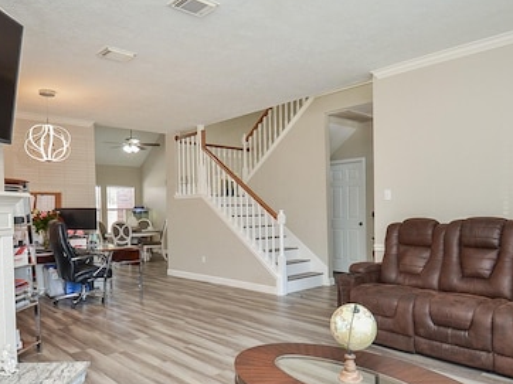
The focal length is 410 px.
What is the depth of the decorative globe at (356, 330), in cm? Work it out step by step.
Endpoints: (353, 302), (353, 351)
Real size ≈ 22.2 cm
Size in pixels = 351 − 302 = 49 px
Distance from the camera = focal length × real size / size in pixels = 410 × 22.2 / 49 = 185.8 cm
